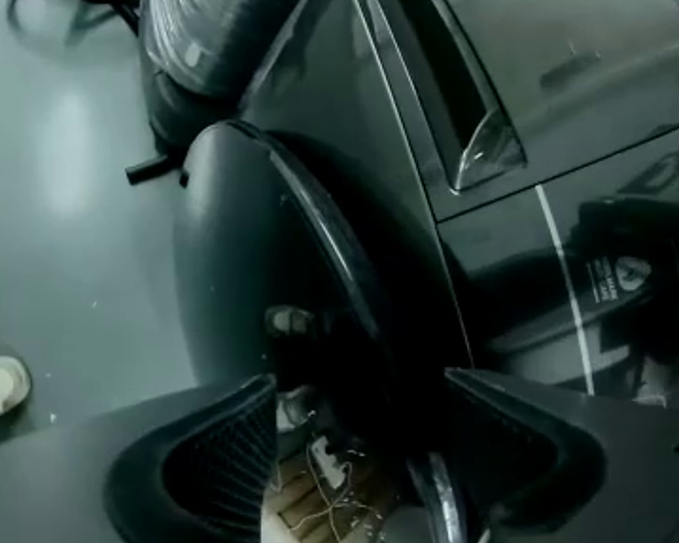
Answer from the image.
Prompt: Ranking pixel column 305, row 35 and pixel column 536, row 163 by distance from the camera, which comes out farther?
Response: pixel column 305, row 35

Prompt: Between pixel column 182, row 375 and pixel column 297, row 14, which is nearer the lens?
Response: pixel column 297, row 14

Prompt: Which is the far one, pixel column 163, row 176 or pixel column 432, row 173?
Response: pixel column 163, row 176

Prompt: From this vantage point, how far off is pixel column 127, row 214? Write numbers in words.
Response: sixty-three centimetres

